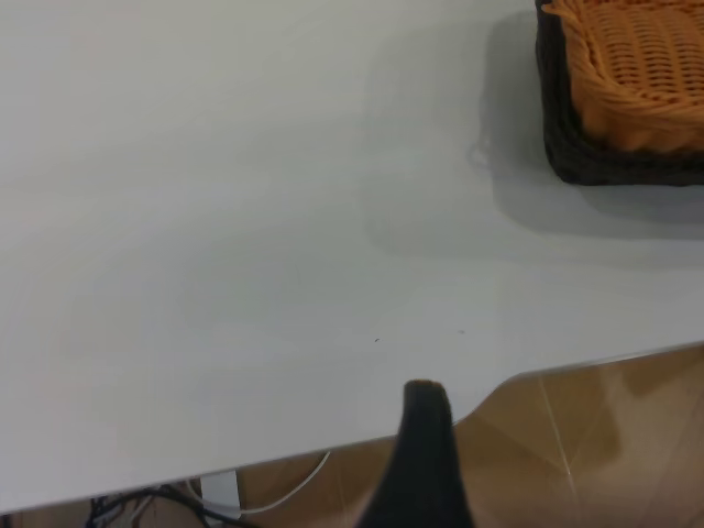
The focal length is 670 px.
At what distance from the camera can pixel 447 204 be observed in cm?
51.9

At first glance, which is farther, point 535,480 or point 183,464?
point 535,480

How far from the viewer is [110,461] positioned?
0.445 meters

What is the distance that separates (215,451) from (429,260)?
20.3 cm

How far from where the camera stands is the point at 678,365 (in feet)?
4.596

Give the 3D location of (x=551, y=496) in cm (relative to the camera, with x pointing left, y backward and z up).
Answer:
(-36.8, -130.3, -43.2)

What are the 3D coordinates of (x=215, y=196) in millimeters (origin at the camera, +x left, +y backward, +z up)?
(110, -515, 58)

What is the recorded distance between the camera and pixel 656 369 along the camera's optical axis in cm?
139.6

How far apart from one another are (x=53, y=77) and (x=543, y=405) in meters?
1.102

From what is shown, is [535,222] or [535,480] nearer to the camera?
[535,222]

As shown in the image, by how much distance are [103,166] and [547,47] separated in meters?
0.334

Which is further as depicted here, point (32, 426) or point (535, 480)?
point (535, 480)

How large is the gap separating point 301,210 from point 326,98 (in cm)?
10.2

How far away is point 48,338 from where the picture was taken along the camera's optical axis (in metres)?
0.472

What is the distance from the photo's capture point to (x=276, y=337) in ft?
1.568

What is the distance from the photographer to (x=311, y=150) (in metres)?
0.532

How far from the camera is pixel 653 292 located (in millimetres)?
500

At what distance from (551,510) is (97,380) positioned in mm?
1064

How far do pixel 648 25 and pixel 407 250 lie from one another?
222mm

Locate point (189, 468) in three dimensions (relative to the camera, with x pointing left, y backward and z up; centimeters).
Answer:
(11.1, -44.6, -12.9)

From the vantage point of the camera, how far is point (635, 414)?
136.1cm
